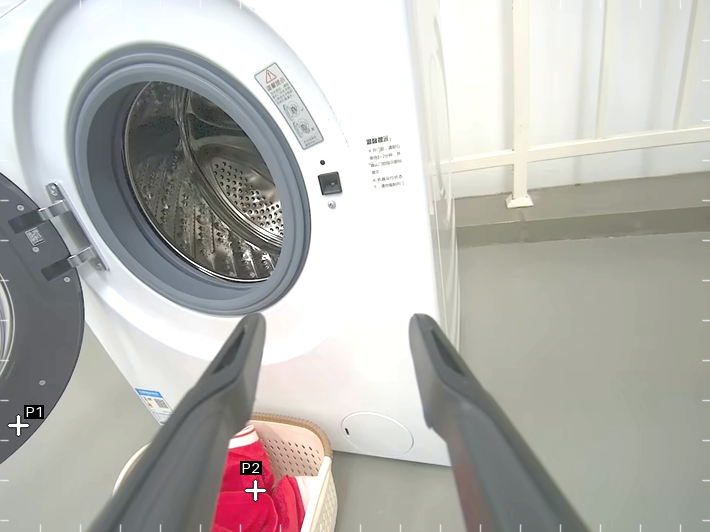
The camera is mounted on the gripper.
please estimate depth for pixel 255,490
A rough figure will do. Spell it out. forty-five centimetres
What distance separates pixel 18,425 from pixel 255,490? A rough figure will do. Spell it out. thirty-three centimetres
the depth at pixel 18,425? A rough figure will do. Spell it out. forty-three centimetres
